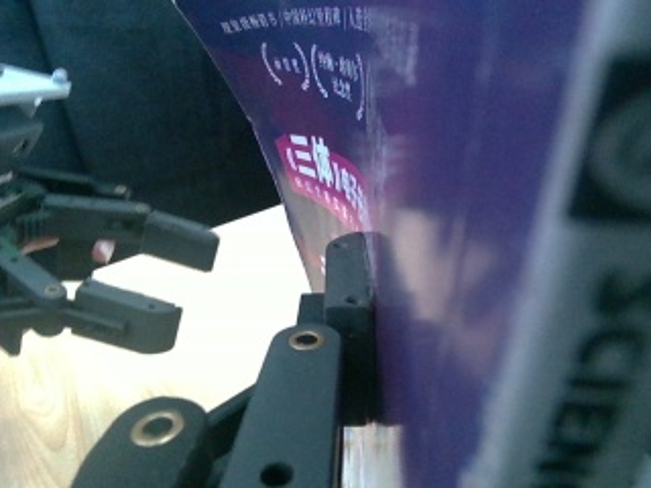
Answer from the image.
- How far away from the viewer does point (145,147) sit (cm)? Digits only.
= 114.4
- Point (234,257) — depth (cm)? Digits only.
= 49.9
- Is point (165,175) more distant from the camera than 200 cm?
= No.
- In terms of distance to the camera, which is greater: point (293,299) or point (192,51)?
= point (192,51)
